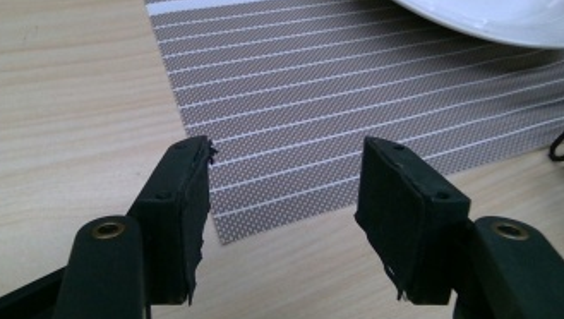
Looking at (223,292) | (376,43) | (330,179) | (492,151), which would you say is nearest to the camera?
(223,292)

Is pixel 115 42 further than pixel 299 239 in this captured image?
Yes

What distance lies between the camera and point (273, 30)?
0.233 metres

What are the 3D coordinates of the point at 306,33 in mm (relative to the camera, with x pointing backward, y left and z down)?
(-236, -15, -80)

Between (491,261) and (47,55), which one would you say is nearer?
(491,261)

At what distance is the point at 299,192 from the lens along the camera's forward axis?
0.178m

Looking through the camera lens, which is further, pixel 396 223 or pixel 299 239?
pixel 299 239

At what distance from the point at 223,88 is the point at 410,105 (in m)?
0.107

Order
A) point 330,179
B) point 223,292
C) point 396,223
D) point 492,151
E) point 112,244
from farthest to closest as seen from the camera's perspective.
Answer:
1. point 492,151
2. point 330,179
3. point 223,292
4. point 396,223
5. point 112,244

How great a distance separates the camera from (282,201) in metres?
0.174

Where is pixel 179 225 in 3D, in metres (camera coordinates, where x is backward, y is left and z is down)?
(-0.074, 0.021, 0.013)

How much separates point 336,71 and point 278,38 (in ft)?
0.138

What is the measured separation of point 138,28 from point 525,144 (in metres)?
0.233

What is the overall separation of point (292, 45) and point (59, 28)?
0.140m

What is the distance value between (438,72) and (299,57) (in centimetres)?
8.7

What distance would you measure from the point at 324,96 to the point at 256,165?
6.0 centimetres

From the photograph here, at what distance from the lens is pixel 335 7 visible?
254 mm

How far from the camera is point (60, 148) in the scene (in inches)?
6.69

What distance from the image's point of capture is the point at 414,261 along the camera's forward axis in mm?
79

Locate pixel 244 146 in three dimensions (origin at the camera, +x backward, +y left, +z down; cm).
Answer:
(-18.6, 1.9, -0.7)

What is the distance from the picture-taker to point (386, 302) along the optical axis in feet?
0.521

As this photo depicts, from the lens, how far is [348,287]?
0.523ft

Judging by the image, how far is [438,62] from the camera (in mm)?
239
